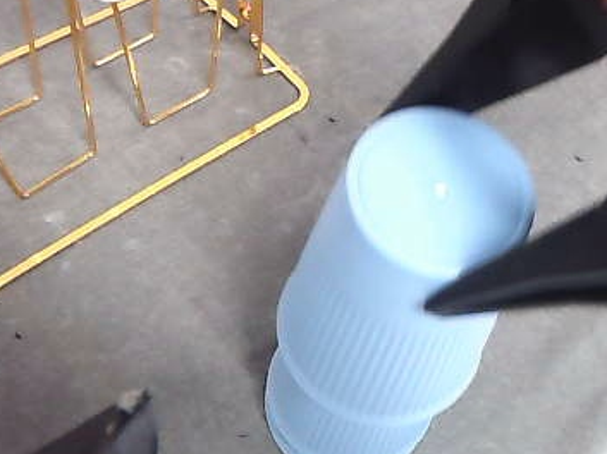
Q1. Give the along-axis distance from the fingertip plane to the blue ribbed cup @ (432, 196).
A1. Close to 11.1 centimeters.

